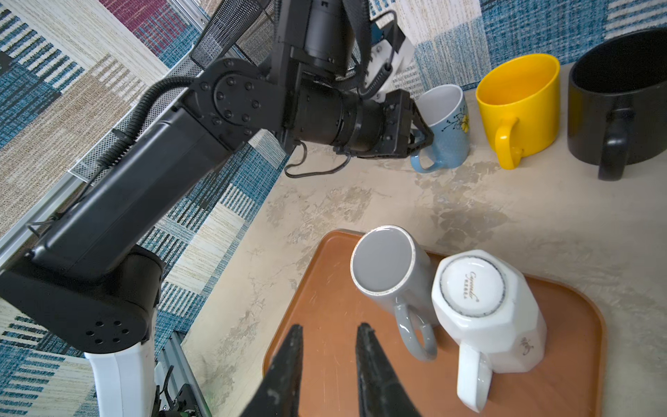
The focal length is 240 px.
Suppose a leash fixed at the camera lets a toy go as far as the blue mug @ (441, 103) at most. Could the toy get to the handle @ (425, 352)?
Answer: yes
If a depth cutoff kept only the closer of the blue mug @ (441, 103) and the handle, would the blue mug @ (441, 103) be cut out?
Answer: yes
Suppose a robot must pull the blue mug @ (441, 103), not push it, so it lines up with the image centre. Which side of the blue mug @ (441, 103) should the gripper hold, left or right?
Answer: left
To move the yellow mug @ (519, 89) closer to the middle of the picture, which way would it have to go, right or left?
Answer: left
